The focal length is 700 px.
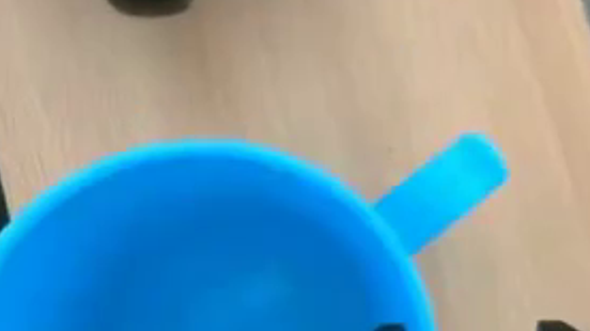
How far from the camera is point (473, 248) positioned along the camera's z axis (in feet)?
0.723

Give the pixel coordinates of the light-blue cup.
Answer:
[178, 325]

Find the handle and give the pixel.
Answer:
(439, 188)

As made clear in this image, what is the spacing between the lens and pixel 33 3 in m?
0.236

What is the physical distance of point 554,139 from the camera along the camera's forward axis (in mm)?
223

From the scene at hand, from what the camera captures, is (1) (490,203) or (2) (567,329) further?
(1) (490,203)

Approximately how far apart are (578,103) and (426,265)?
7.6 centimetres

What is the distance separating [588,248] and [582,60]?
0.210 ft

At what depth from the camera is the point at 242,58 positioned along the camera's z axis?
0.764 feet

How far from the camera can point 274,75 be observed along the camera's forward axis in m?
0.232

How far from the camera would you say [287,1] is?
0.236m

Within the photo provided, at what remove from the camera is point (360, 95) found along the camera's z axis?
0.753 ft

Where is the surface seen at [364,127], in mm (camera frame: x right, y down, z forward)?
(24, -12, 227)

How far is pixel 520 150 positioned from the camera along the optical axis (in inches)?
8.79

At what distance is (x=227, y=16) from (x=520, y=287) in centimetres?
13.1

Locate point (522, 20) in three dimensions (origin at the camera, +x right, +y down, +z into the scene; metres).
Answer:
(0.078, -0.049, 0.230)

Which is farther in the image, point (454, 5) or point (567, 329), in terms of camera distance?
point (454, 5)
